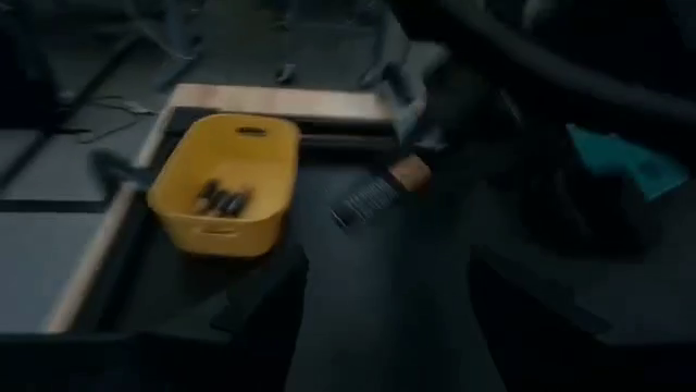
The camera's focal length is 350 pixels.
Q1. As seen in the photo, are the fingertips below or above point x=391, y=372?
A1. Above.

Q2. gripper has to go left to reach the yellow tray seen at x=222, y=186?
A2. Yes.

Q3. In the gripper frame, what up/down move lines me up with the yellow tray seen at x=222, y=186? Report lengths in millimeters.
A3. Down: 53 mm.

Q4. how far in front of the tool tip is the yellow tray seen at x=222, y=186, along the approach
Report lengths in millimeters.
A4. Approx. 237 mm.

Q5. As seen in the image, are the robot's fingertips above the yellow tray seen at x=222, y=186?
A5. No.

